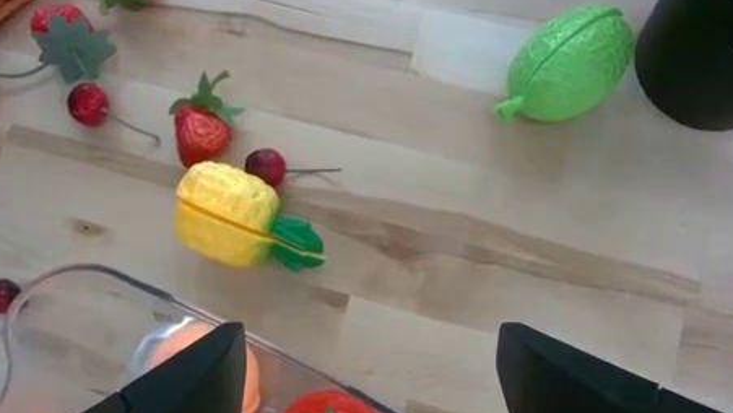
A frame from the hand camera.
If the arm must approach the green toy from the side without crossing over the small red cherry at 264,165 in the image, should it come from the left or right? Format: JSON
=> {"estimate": "right"}
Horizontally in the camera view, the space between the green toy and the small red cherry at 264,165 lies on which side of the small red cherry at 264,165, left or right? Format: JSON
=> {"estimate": "right"}
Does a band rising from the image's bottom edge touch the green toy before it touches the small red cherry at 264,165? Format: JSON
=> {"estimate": "no"}
